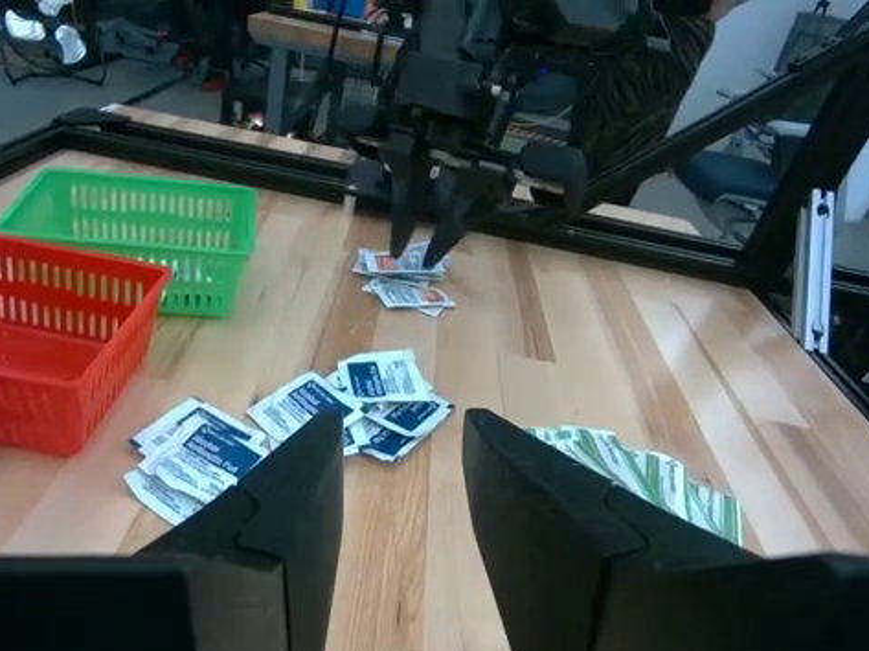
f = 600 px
The green basket located at (175,223) left of the gripper? (Y/N)
=> Y
Tell me the sideways offset of the red basket located at (28,313) relative to the end effector.
=> 20.6 centimeters to the left
how far do I still have to push forward to be even with the green basket located at (175,223)
=> ~36.7 centimeters
